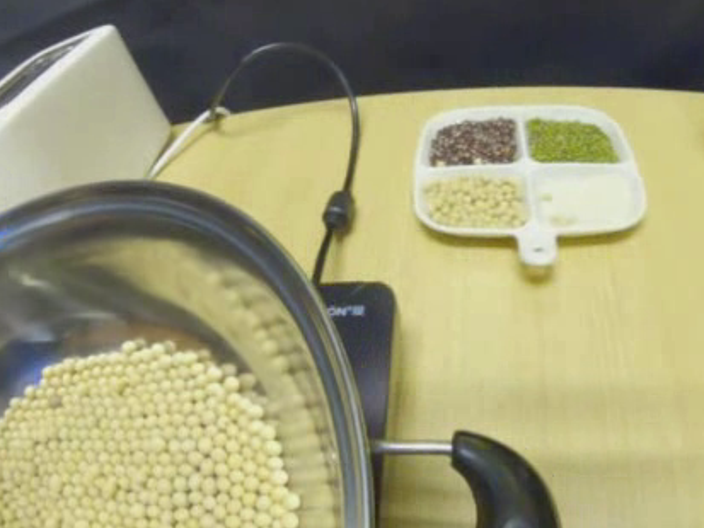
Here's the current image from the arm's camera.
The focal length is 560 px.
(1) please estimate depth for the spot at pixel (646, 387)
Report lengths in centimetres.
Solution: The depth is 25.2 centimetres.
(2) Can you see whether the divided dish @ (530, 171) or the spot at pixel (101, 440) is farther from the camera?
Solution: The divided dish @ (530, 171) is farther.
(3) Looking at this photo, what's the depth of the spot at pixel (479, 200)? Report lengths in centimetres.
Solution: About 36.2 centimetres from the camera.
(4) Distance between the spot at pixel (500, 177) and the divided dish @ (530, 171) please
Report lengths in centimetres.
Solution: Somewhere around 2.3 centimetres.
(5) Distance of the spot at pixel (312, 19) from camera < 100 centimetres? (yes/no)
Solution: yes
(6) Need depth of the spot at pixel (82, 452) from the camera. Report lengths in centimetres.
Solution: It's about 21.1 centimetres away.
